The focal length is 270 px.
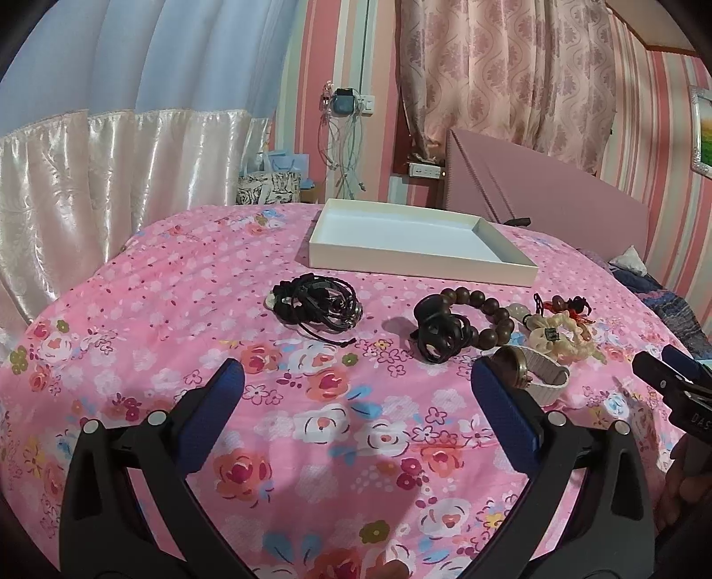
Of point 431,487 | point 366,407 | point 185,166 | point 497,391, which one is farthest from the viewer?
point 185,166

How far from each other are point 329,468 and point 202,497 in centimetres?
7.9

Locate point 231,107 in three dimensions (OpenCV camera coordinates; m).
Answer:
(-0.316, -0.451, 0.540)

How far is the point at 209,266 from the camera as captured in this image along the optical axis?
12.35 inches

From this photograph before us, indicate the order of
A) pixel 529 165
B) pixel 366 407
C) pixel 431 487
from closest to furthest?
pixel 431 487 → pixel 366 407 → pixel 529 165

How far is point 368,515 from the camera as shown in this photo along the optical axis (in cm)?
10.5

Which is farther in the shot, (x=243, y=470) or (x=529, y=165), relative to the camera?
(x=529, y=165)

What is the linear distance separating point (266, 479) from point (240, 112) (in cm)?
74.5

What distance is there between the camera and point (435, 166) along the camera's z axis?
1128mm

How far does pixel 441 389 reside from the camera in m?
0.190

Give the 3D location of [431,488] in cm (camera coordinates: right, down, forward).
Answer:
(4.3, 11.6, 12.0)

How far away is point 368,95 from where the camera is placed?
98.8 cm

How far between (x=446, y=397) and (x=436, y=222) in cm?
43.4

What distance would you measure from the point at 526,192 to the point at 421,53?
82.3cm

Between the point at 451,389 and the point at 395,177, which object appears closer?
the point at 451,389

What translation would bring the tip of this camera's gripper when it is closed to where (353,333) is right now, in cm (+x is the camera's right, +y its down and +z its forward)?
(-0.1, 0.9, 11.3)

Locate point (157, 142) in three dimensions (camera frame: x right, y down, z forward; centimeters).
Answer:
(-39.3, -28.1, 38.3)

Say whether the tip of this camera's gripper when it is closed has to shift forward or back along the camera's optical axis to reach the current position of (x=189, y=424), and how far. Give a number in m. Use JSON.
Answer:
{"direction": "back", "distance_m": 0.069}

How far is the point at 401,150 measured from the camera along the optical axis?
3.701 ft

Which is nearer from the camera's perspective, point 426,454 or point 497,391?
point 497,391

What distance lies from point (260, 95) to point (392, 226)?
3.088 feet

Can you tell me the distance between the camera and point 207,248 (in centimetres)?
35.3

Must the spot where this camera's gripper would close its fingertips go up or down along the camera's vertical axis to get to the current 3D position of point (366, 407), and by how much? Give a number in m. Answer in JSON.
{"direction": "down", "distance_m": 0.049}

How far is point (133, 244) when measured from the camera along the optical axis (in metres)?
0.355

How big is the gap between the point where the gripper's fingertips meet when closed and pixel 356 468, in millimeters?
71

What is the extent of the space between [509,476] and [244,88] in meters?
0.849

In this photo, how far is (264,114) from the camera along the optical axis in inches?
39.17
